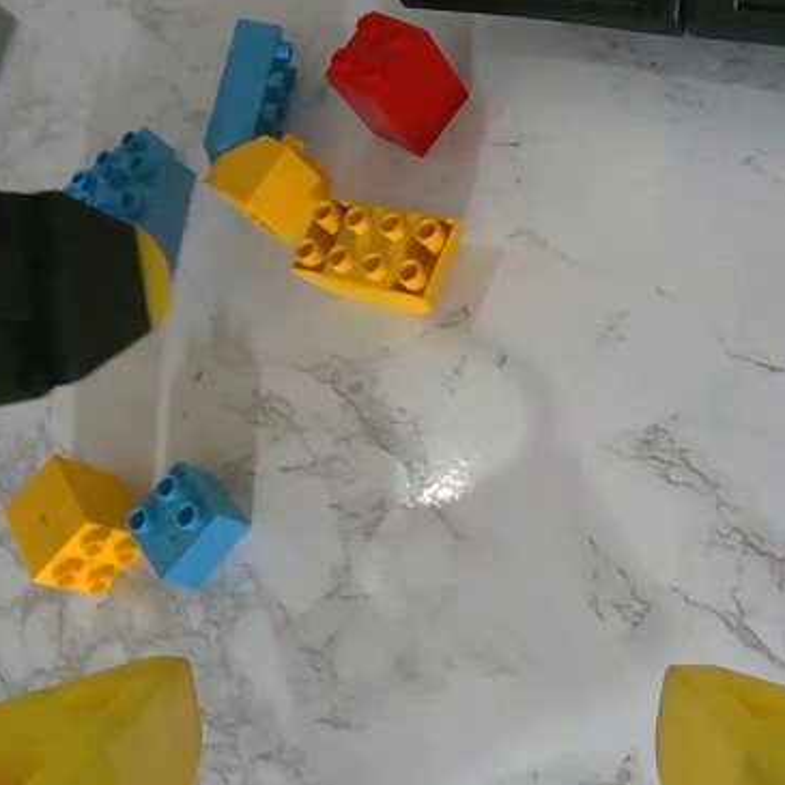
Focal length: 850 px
1. Trimming a strip off just one side edge, which side, right or left, would you crop to cut out the yellow brick at pixel (x=377, y=254) but keep the blue brick at pixel (x=259, y=72)?
(A) right (B) left
(A) right
2. To help someone find the blue brick at pixel (x=259, y=72), should I tell them to look right of the yellow brick at pixel (x=377, y=254) in the image?
(A) yes (B) no
(B) no
